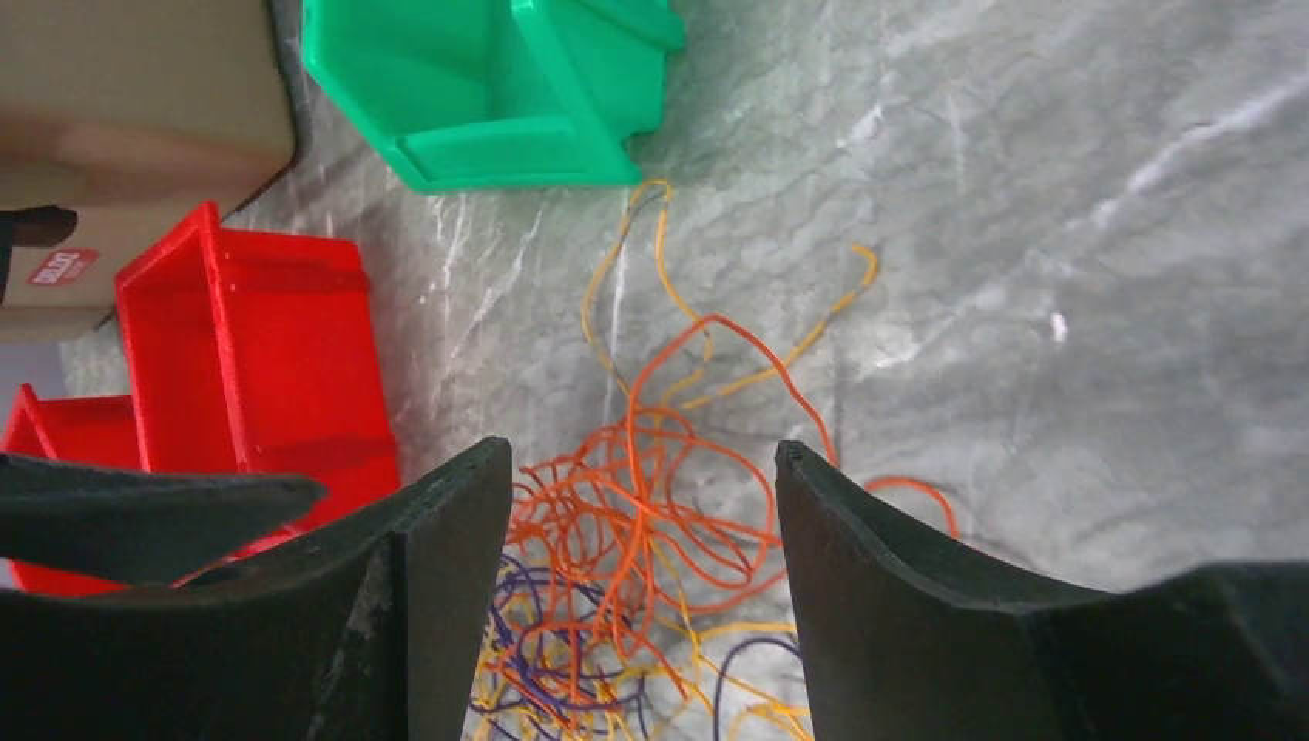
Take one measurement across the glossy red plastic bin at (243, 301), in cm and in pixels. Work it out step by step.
Actual span ≈ 13.1 cm
Opposite edges: (134, 387), (374, 346)
Span in pixels = √((374 − 134)² + (387 − 346)²) = 243 px
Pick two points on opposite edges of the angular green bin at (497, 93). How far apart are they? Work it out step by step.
Actual span ≈ 12.8 cm
Opposite edges: (329, 96), (662, 96)
Span in pixels = 662 − 329 = 333 px
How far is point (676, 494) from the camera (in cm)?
26.0
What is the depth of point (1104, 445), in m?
0.181
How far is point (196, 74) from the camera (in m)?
0.345
